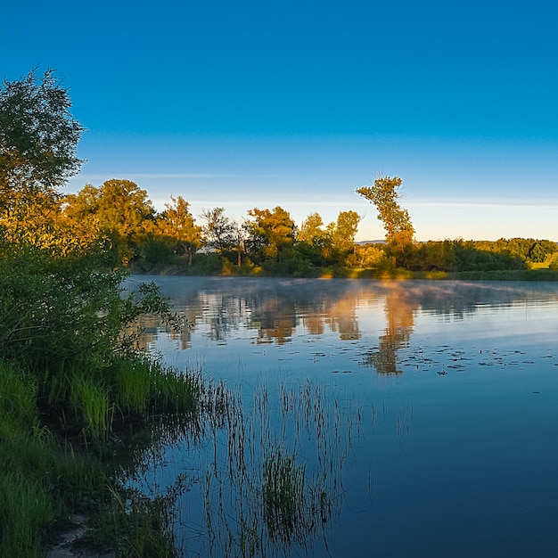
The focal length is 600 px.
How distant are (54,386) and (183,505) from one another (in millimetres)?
4884

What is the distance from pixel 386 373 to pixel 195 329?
13.9 metres

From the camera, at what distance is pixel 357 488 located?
8.65 metres

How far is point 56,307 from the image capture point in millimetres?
11547

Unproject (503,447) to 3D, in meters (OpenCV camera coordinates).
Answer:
(3.87, 2.92, 10.32)

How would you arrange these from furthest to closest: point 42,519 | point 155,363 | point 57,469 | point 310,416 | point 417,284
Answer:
1. point 417,284
2. point 155,363
3. point 310,416
4. point 57,469
5. point 42,519

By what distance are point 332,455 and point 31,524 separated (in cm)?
512

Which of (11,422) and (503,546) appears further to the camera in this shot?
(11,422)

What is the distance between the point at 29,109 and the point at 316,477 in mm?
24650

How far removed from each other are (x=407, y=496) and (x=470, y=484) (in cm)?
107

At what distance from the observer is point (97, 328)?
12.3 m

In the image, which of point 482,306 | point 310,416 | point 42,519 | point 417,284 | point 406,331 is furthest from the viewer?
point 417,284

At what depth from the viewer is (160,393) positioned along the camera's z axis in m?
12.8

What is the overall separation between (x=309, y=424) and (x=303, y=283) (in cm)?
6730

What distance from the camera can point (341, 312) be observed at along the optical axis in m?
36.5

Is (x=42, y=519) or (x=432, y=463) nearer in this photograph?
(x=42, y=519)

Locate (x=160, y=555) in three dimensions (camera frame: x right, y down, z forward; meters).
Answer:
(-1.27, 2.97, 6.40)

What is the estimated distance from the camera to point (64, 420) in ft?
36.6

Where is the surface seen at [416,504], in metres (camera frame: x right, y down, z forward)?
(1.86, 3.04, 8.05)

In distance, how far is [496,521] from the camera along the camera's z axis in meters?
7.48

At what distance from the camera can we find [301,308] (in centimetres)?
3997

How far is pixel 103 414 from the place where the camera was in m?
10.9

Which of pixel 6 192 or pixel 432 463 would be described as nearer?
pixel 432 463
